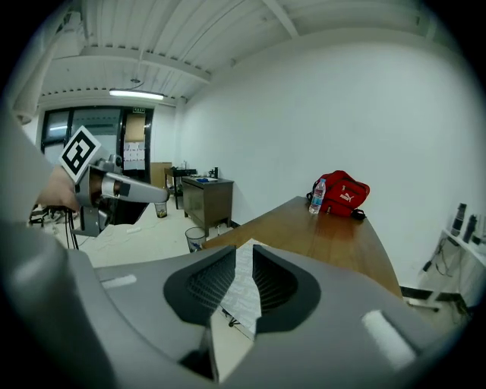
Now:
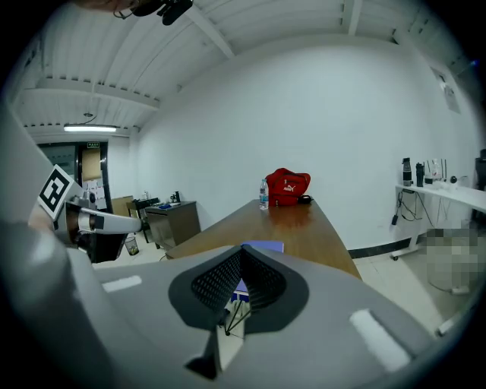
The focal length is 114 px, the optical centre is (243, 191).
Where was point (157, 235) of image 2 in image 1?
[188, 204]
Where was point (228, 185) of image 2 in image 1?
[274, 174]
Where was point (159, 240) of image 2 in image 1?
[188, 209]
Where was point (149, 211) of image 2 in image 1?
[185, 181]
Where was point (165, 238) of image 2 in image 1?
[194, 209]
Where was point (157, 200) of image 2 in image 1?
[195, 171]
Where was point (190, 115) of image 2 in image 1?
[244, 90]
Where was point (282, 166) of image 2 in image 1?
[341, 169]
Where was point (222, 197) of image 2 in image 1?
[264, 184]
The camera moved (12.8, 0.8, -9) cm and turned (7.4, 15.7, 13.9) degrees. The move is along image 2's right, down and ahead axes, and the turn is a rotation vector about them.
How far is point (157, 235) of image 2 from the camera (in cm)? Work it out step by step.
Same point in image 1: (188, 204)
Lens distortion: too large to triangulate
Depth by eye ~ 148.2 cm
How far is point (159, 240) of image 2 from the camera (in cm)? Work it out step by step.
Same point in image 1: (188, 209)
Lens distortion: too large to triangulate
Depth by eye ~ 149.5 cm
